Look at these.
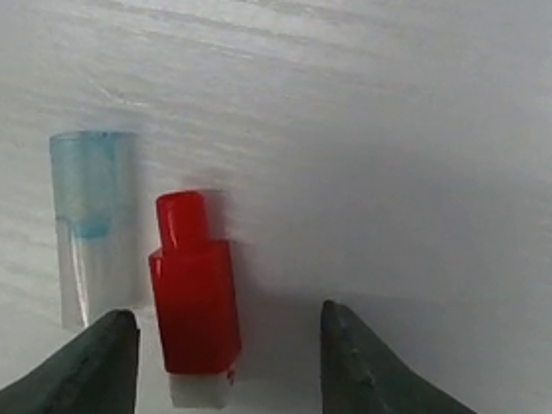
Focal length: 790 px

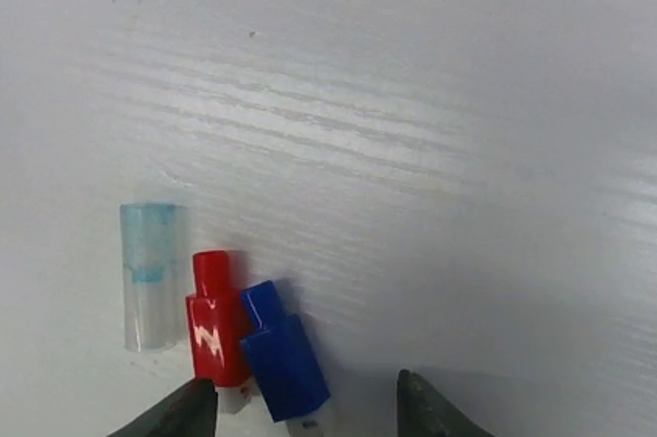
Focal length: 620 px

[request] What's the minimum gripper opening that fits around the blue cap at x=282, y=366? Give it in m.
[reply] 0.016 m
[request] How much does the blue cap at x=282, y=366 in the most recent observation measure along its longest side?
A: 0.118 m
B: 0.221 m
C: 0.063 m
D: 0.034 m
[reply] D: 0.034 m
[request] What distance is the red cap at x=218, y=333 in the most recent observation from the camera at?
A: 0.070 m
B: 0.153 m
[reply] B: 0.153 m
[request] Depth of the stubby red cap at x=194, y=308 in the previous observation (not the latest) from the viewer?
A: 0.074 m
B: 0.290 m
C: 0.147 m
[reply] C: 0.147 m
